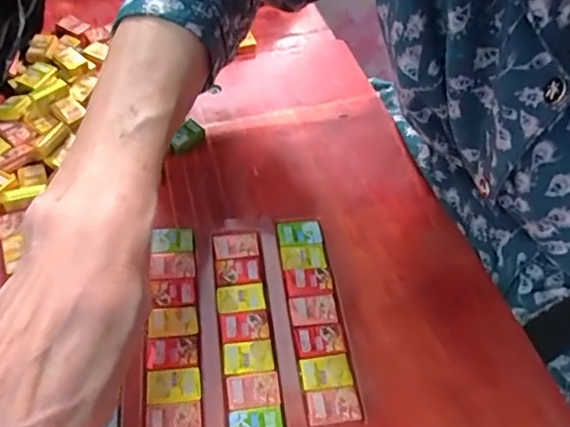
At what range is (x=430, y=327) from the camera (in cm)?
29.7

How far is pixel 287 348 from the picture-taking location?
277mm

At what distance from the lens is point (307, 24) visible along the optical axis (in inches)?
18.55

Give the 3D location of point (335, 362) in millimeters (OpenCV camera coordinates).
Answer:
(26, 76, 275)

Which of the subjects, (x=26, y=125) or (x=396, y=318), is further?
(x=26, y=125)

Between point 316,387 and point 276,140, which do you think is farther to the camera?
point 276,140

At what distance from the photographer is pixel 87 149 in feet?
0.76

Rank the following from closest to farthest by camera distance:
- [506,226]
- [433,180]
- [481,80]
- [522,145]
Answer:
[522,145]
[481,80]
[506,226]
[433,180]

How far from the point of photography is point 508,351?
294 millimetres

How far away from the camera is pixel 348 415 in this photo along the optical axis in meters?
0.26

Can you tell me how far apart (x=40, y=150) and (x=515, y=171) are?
274 mm

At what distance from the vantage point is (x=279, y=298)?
0.964 ft

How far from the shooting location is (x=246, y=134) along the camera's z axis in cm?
37.8

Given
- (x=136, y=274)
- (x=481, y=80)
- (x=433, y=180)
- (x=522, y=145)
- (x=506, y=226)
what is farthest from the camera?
(x=433, y=180)

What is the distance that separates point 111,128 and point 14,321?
9.2 cm

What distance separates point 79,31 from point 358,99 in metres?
0.23

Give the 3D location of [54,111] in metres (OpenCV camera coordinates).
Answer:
(-0.158, -0.070, 0.365)

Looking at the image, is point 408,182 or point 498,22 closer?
point 498,22

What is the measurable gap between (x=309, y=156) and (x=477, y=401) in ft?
0.60

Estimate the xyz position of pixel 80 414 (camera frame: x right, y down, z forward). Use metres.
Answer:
(-0.070, 0.069, 0.183)

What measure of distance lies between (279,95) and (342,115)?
2.02 inches

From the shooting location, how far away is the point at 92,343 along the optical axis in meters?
0.19
